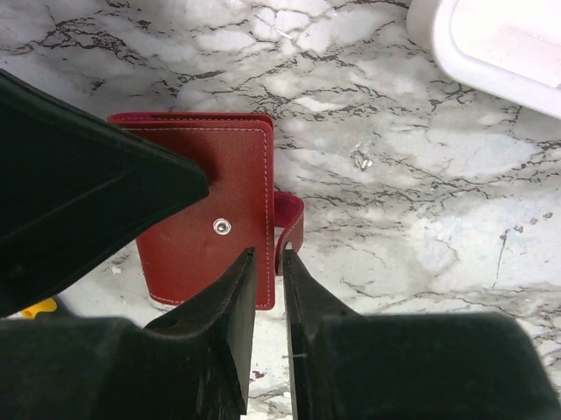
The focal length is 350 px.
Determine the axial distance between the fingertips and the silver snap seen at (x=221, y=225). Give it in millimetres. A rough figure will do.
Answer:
22 mm.
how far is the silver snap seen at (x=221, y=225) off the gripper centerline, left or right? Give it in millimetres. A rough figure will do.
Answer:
Left 24 mm.
